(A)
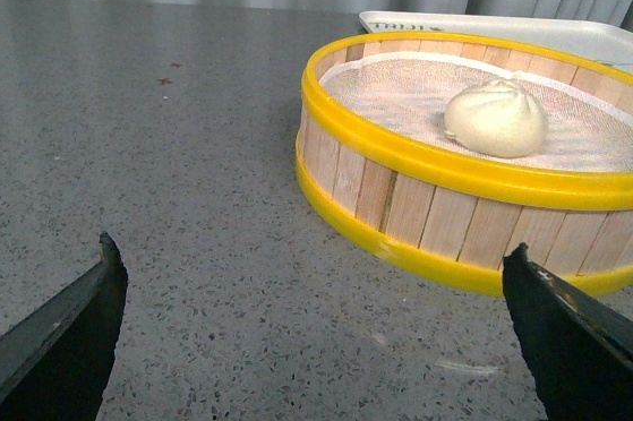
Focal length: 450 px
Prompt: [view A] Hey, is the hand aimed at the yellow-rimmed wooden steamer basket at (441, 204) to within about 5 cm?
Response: No.

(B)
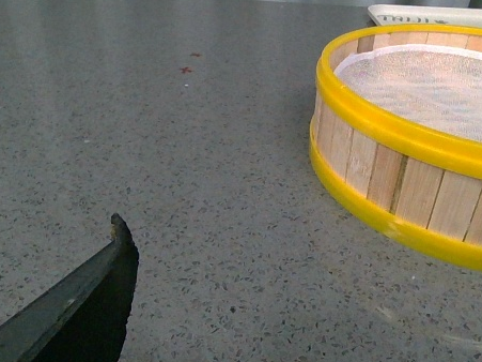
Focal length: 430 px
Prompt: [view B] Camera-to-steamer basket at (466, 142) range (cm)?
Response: Roughly 18.6 cm.

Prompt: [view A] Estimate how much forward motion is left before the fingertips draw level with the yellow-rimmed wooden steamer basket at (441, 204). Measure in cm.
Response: Roughly 8.7 cm.

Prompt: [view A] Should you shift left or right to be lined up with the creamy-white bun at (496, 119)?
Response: Right.

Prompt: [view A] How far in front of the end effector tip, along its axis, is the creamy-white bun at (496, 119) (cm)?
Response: Roughly 16.0 cm.

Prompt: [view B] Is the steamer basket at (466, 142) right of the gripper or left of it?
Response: Right.

